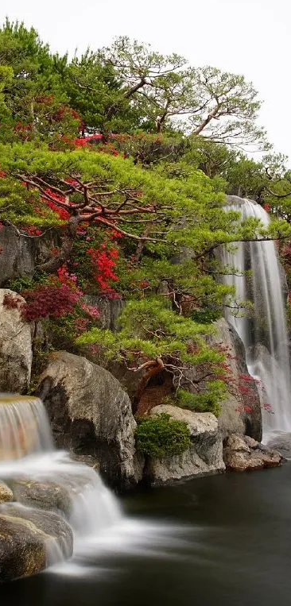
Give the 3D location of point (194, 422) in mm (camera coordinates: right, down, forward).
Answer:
(1235, 3011, 13258)

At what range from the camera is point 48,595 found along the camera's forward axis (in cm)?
673

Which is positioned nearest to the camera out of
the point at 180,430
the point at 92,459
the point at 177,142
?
the point at 92,459

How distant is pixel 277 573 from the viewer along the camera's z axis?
782 cm

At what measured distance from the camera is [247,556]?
333 inches

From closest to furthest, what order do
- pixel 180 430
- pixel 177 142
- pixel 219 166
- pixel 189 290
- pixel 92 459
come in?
pixel 92 459 < pixel 180 430 < pixel 189 290 < pixel 177 142 < pixel 219 166

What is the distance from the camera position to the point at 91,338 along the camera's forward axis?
12042 mm

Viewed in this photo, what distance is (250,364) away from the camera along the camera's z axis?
22035mm

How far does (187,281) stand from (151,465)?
18.2ft

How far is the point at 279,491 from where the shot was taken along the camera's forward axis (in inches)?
485

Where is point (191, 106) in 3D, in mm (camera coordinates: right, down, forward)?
(2094, -8994, 23722)

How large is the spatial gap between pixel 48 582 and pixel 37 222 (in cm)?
827

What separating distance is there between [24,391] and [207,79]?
18.2 meters

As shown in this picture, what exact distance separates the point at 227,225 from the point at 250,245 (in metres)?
9.66

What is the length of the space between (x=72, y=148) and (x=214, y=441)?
418 inches

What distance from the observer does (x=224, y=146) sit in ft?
84.9

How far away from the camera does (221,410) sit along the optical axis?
15.3m

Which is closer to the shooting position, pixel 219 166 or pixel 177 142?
pixel 177 142

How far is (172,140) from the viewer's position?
2233 cm

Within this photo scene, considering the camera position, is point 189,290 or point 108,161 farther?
point 189,290

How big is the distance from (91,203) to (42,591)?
9.88 m

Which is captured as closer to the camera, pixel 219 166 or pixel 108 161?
pixel 108 161

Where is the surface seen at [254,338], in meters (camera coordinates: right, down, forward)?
(4.75, 1.56, 22.89)
